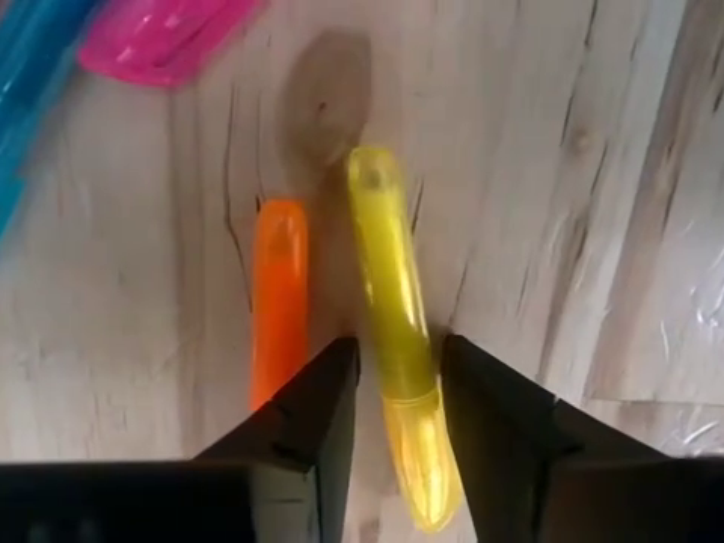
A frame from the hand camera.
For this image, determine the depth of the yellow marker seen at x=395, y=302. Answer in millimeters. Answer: It's 86 mm away.
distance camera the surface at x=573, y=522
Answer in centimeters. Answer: It's 5.3 cm away.
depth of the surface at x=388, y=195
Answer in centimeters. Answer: I'd estimate 8.0 cm.
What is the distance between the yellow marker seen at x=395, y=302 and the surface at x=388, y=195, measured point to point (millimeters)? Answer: Roughly 19 mm in a straight line.
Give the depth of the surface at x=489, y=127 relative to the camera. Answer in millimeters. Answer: The camera is 81 mm from the surface at x=489, y=127.
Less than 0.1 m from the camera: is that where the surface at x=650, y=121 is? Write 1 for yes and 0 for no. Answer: 1
